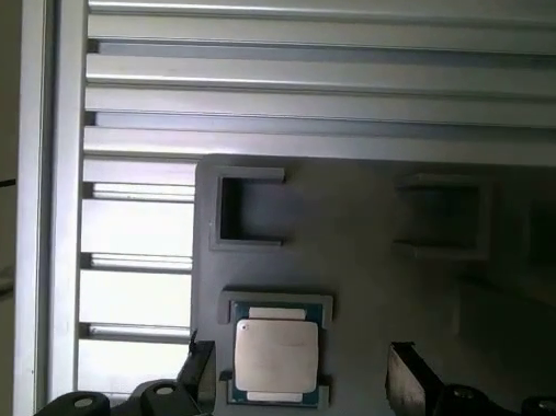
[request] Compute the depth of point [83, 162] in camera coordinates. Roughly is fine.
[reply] 9 in
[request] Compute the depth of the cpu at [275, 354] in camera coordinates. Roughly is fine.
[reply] 9 in
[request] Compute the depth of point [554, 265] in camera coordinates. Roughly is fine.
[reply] 9 in
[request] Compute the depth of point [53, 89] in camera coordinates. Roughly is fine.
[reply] 10 in
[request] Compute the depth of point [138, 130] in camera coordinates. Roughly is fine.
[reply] 9 in
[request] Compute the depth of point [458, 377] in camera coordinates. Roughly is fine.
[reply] 9 in
